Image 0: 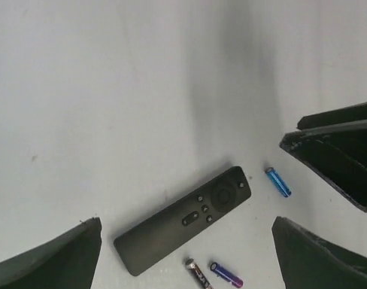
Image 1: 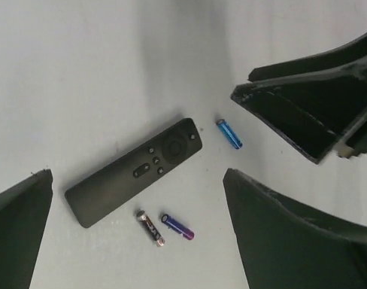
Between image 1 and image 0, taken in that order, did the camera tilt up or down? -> Up.
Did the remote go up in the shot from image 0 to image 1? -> Yes.
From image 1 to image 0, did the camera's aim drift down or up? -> Up.
